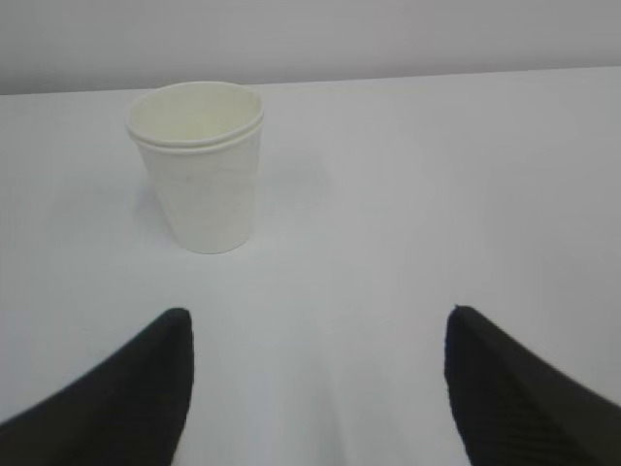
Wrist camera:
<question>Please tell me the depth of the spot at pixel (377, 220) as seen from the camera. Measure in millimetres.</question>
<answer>About 322 millimetres.</answer>
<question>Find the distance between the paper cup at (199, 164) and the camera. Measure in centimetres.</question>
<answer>It's roughly 24.6 centimetres from the lens.</answer>
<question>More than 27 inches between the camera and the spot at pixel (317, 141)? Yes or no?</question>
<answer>No</answer>
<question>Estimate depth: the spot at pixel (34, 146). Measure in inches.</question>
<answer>The depth is 15.1 inches.</answer>
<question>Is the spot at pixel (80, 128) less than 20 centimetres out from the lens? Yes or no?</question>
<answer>No</answer>
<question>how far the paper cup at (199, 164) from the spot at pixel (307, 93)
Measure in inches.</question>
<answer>They're about 9.9 inches apart.</answer>
